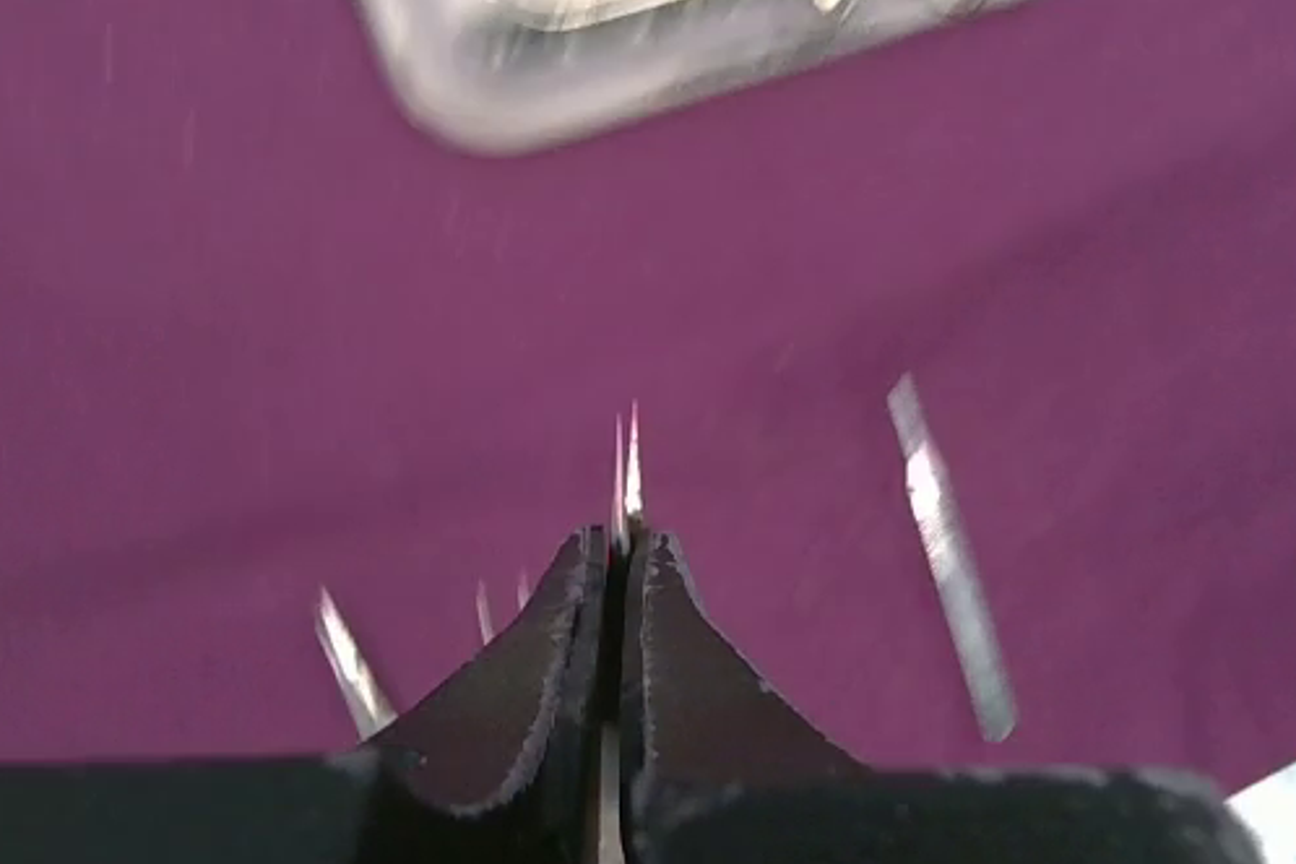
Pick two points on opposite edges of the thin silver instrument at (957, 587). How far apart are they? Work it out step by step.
Actual span ≈ 12.6 cm
Edges: (897, 386), (1003, 738)
Span in pixels = √((1003 - 897)² + (738 - 386)²) = 368 px
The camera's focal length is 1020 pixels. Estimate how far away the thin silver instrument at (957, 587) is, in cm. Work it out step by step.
Depth = focal length · actual span / span in pixels = 1020 · 12.6 / 368 = 34.9 cm
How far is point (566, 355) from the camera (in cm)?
30.6
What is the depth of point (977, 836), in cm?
3.2
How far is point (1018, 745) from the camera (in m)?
0.34
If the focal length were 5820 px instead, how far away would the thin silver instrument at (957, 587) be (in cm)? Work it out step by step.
Depth = focal length · actual span / span in pixels = 5820 · 12.6 / 368 = 199.3 cm
